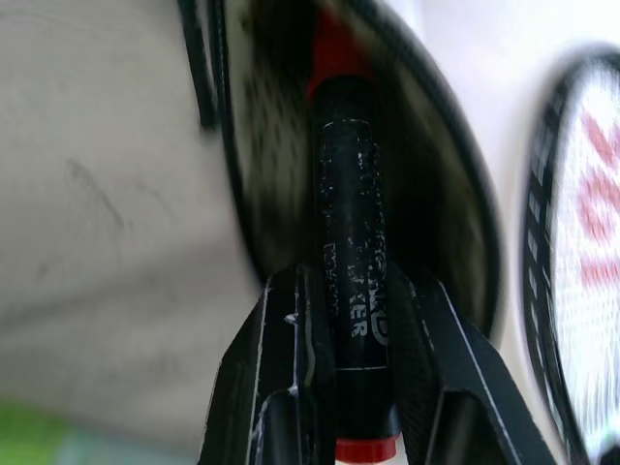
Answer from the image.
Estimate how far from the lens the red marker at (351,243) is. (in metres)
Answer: 0.088 m
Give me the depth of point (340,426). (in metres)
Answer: 0.078 m
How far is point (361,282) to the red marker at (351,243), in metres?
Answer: 0.010 m
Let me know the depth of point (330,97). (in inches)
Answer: 3.8 in
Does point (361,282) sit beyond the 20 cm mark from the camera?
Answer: no
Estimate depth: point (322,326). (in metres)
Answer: 0.071 m
